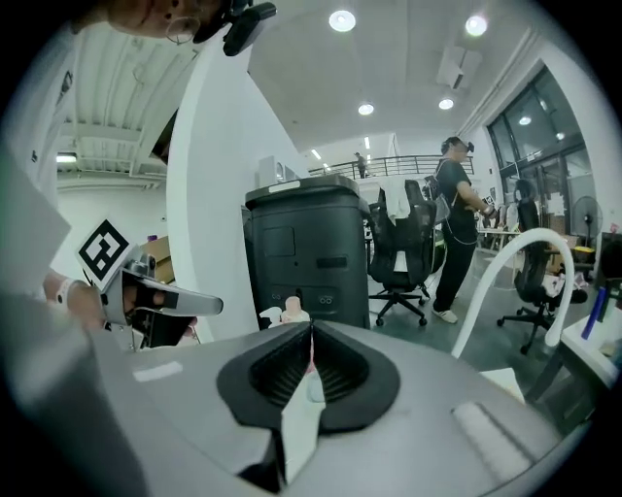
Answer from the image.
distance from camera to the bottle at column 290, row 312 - 0.3 m
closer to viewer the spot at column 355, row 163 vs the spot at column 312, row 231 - The spot at column 312, row 231
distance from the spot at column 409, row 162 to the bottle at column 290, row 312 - 6.2 m
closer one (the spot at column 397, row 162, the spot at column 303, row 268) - The spot at column 303, row 268
